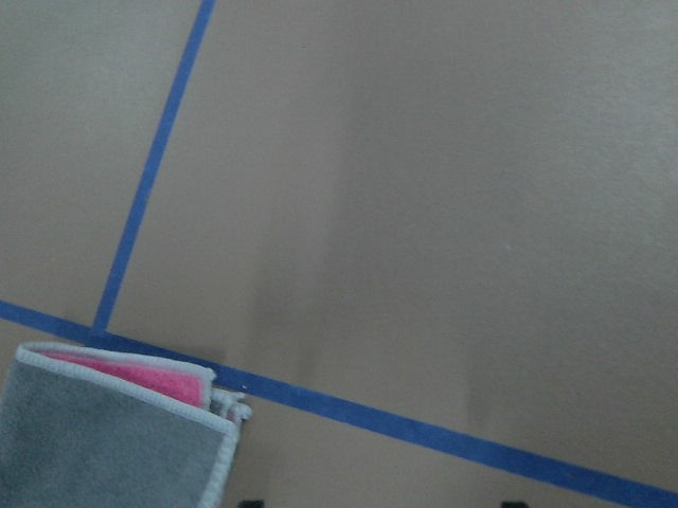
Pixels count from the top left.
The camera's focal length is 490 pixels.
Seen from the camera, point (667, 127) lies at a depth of 8.4 in.
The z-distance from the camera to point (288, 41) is 11.1 in.
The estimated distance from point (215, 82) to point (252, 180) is 2.8 in.
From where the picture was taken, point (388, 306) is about 9.1 in away.
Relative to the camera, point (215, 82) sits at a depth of 11.4 in.
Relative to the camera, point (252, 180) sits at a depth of 10.5 in.
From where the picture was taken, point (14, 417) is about 9.6 in away.
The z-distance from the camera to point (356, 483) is 8.5 in.
